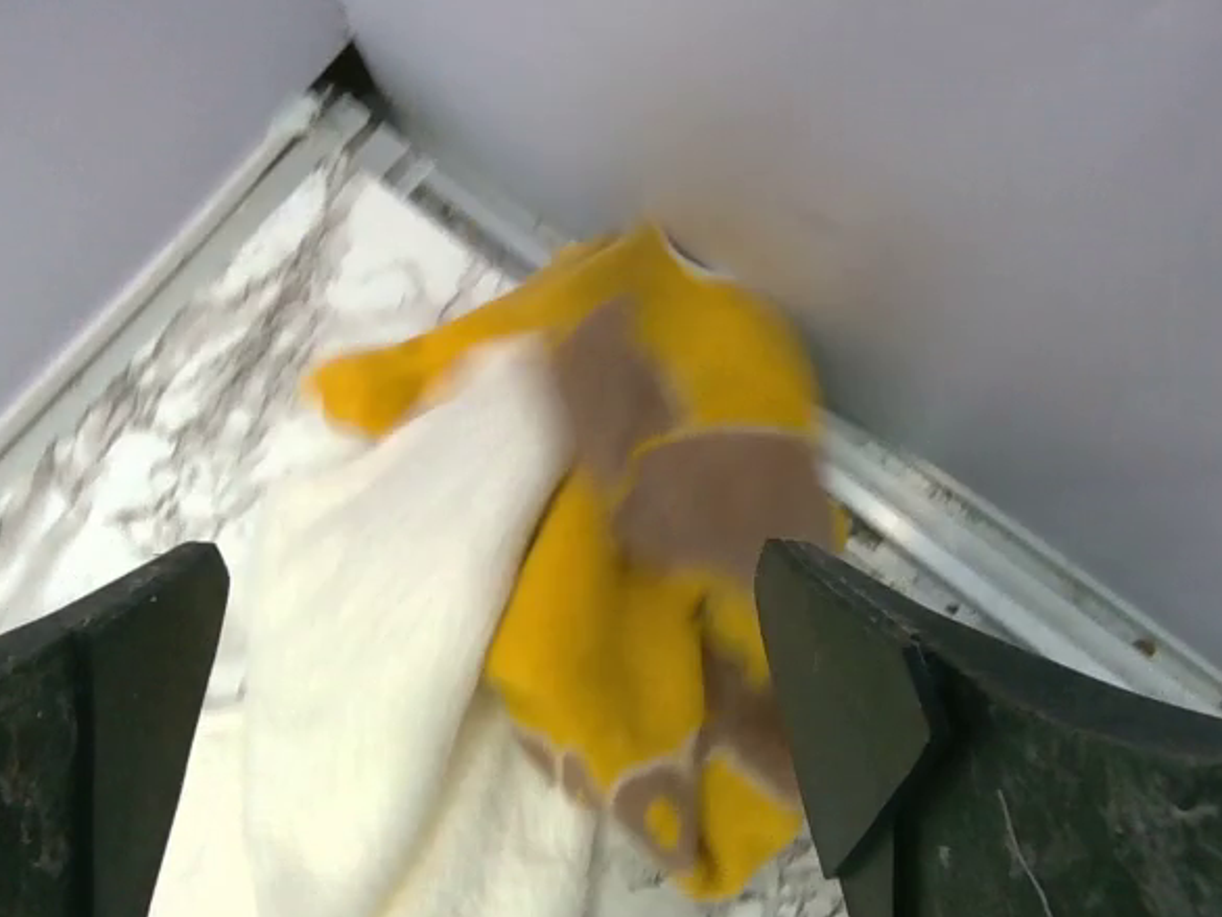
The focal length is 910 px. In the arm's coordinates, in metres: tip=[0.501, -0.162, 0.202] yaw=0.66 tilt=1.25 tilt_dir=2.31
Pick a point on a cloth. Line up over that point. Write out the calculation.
Cloth: at (627, 677)
Spot straight below the gripper: (622, 671)
Error right in the picture ≈ 0.002 m
Error up in the picture ≈ -0.002 m
Picture right, in the arm's axes = (cos(yaw), sin(yaw)) = (cos(0.66), sin(0.66)) = (0.790, 0.613)
Picture up, in the arm's axes = (-sin(yaw), cos(yaw)) = (-0.613, 0.790)
Move = error right × picture right + error up × picture up = 0.002 × (0.790, 0.613) + (-0.002) × (-0.613, 0.790) = (0.003, 0.000) m
Target = tip + move = (0.501, -0.162) + (0.003, 0.000) = (0.504, -0.162) m
Distance to move = √(0.003² + 0.000²) = 0.003 m
Lined up to begin with (within 0.02 m)? 0.003 < 0.02, so yes
